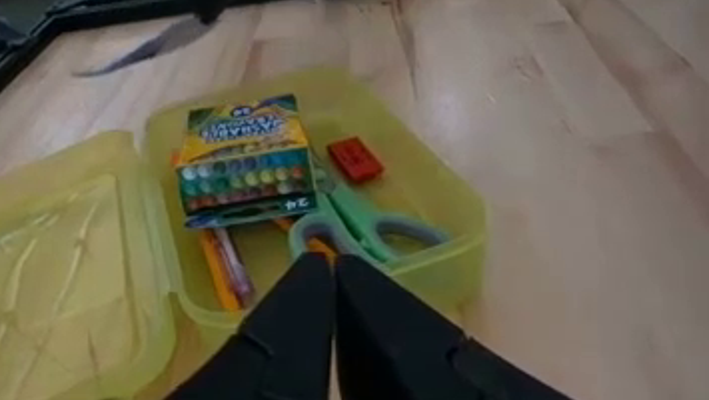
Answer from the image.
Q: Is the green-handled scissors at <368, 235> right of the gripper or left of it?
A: right
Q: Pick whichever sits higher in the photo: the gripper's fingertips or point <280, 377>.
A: the gripper's fingertips
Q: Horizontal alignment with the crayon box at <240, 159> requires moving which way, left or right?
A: left
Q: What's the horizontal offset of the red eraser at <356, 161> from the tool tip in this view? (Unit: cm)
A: right: 3.4 cm
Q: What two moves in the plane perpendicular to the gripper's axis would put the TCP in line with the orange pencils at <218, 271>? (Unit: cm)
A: left: 4.2 cm and down: 9.5 cm
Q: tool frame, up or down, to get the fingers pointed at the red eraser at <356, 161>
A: down
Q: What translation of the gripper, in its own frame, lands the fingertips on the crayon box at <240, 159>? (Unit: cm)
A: left: 3.3 cm, down: 5.5 cm and forward: 23.7 cm
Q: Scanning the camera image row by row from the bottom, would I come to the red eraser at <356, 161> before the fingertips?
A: no
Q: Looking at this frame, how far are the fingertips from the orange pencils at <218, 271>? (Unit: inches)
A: 8.3 in
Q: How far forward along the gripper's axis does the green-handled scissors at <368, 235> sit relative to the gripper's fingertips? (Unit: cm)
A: 19.2 cm
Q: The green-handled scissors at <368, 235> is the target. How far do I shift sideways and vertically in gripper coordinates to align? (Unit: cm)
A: right: 3.2 cm and down: 7.9 cm
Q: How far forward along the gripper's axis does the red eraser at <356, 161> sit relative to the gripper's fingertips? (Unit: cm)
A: 27.2 cm
